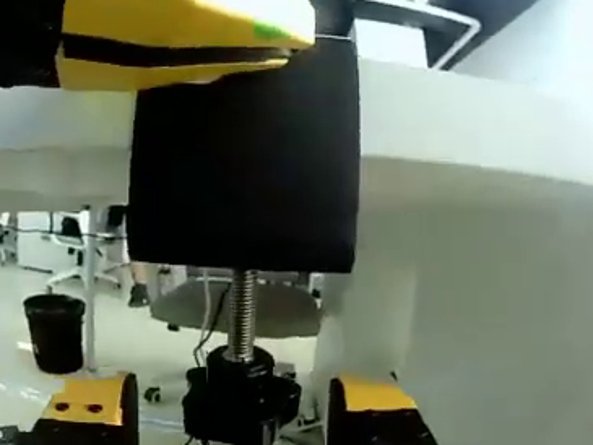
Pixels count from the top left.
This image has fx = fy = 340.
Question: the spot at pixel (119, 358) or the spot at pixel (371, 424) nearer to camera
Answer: the spot at pixel (371, 424)

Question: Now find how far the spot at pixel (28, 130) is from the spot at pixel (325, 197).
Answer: approx. 7.3 centimetres

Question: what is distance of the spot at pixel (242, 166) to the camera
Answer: approx. 6.5 centimetres

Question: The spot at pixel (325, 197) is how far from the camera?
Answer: approx. 6.7 centimetres

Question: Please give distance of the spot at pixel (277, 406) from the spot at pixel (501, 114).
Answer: approx. 9.7 centimetres

